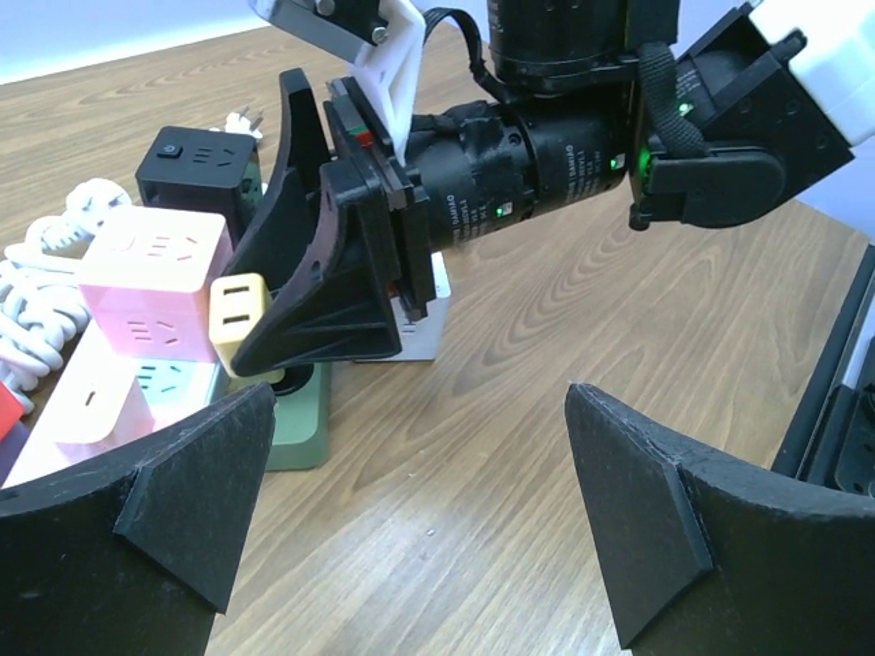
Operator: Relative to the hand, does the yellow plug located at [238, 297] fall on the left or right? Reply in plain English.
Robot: Compared with the jaws, the yellow plug located at [238, 297] is off to the left.
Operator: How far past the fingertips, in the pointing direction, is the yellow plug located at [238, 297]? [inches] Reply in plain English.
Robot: Measured along the approach axis, the fingertips are short of the yellow plug located at [238, 297] by 3.7 inches.
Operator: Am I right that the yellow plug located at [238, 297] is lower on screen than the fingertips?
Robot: No.
